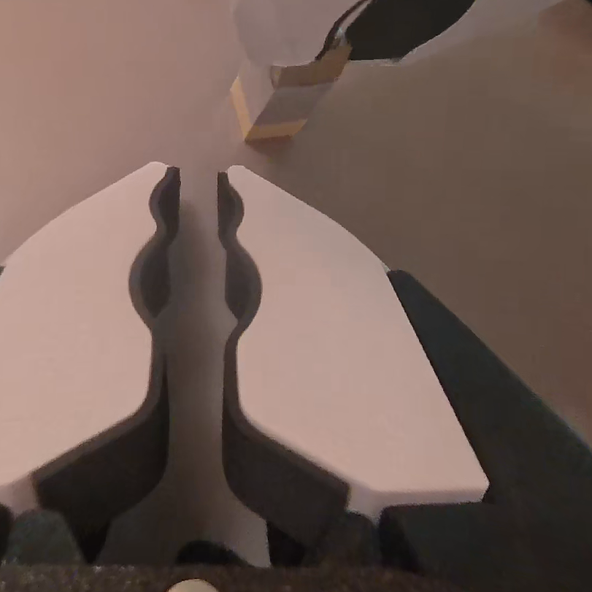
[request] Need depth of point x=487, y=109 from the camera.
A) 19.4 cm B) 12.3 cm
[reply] A
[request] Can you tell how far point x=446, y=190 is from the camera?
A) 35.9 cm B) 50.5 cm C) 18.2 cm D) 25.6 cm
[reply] C
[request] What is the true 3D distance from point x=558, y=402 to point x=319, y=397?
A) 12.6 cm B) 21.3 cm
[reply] A
